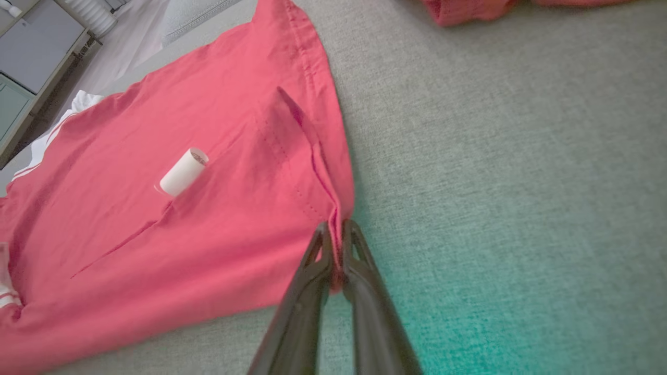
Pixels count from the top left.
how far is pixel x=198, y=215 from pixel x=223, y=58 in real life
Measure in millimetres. approximately 143 mm
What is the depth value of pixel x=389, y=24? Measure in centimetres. approximately 16.3 cm
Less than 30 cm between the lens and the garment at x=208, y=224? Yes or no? yes
